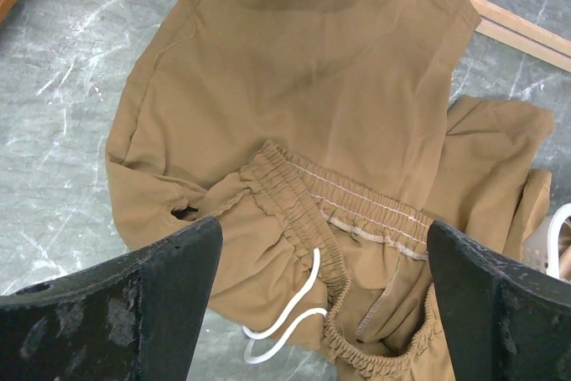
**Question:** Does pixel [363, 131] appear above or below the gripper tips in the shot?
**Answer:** Pixel [363, 131] appears above the gripper tips in the shot.

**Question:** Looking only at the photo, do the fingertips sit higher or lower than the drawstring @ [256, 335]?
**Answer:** In the photo, the fingertips appear higher than the drawstring @ [256, 335].

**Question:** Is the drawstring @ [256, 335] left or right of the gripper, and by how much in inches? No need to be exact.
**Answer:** The left/right gap between the gripper fingers and the drawstring @ [256, 335] measures 3 inches to the left.

